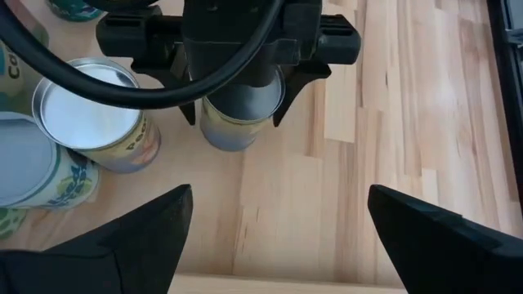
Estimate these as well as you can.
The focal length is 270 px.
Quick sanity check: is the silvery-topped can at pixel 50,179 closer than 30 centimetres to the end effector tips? yes
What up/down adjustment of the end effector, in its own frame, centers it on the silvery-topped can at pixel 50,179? 2.6 centimetres down
